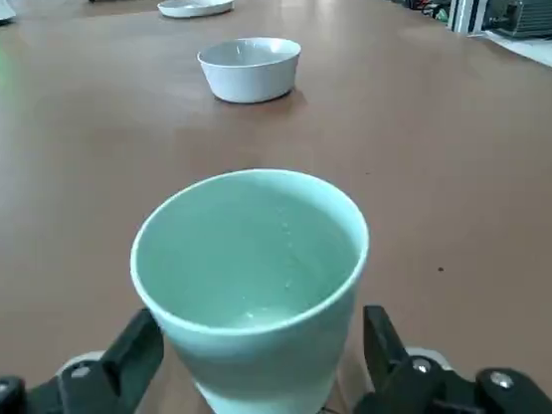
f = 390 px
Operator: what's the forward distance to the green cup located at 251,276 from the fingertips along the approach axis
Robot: 0.018 metres.
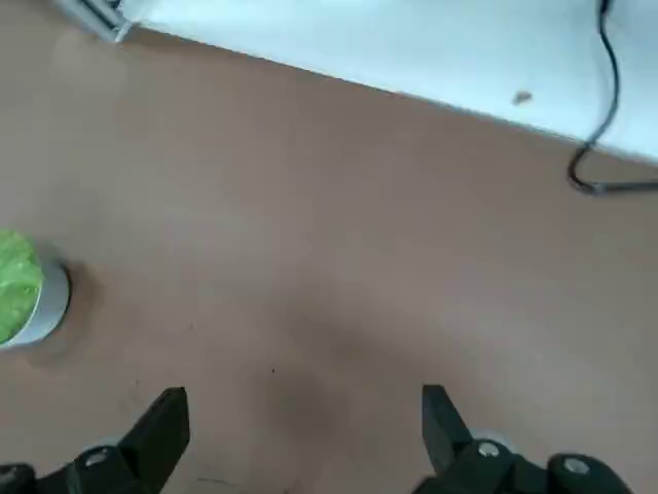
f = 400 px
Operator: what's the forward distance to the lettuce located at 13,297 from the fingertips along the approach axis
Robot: 0.272 metres.
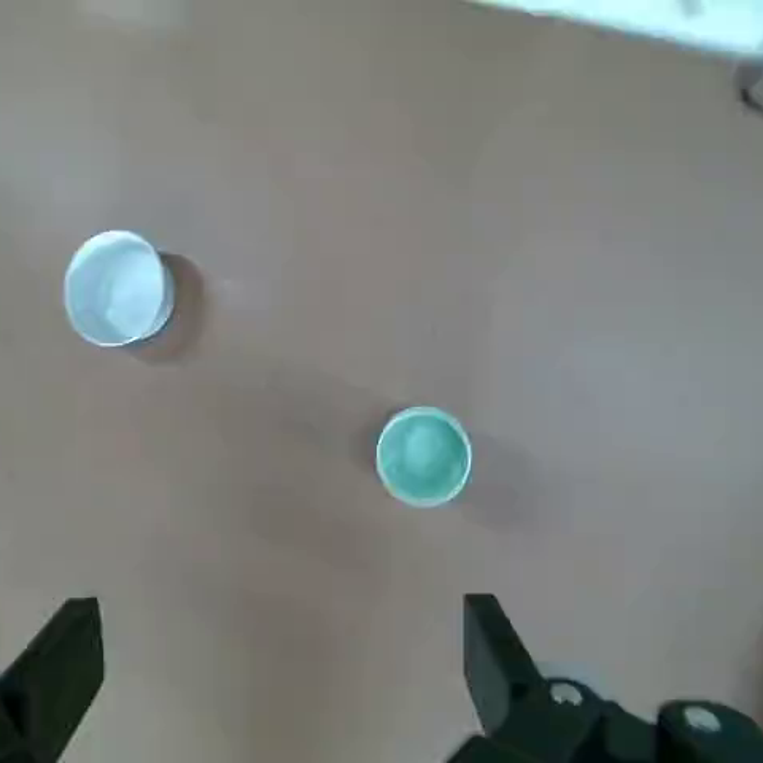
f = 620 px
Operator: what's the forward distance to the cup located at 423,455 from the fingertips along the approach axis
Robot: 0.399 metres.
